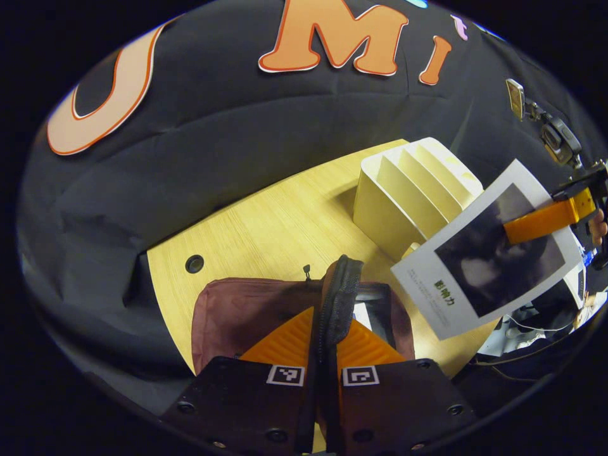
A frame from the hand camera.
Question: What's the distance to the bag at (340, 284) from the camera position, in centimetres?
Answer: The bag at (340, 284) sits about 12.2 cm away.

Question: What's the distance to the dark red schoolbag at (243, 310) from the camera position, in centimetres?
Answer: The dark red schoolbag at (243, 310) sits about 30.4 cm away.

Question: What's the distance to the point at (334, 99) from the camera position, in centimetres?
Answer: The point at (334, 99) sits about 39.2 cm away.

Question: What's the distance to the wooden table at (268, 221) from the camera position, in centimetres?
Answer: The wooden table at (268, 221) sits about 54.1 cm away.

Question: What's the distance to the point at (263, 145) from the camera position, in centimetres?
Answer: The point at (263, 145) sits about 42.8 cm away.

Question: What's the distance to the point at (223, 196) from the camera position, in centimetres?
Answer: The point at (223, 196) sits about 50.5 cm away.

